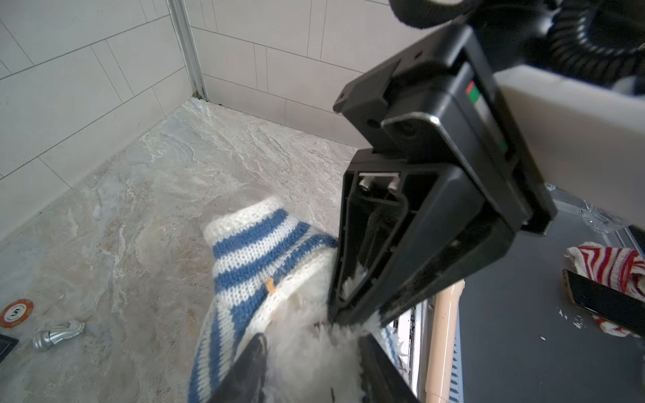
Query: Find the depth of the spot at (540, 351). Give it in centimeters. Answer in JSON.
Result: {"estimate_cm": 40.5}
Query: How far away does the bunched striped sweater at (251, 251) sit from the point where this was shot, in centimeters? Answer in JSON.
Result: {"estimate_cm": 10.7}
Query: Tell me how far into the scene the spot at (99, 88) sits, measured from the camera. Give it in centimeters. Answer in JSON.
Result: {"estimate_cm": 51.8}
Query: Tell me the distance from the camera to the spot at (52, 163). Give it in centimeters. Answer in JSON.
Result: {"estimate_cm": 47.9}
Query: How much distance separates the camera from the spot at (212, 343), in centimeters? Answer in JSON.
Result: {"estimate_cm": 10.2}
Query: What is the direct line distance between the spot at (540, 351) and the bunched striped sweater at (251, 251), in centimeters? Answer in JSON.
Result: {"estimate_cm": 57.6}
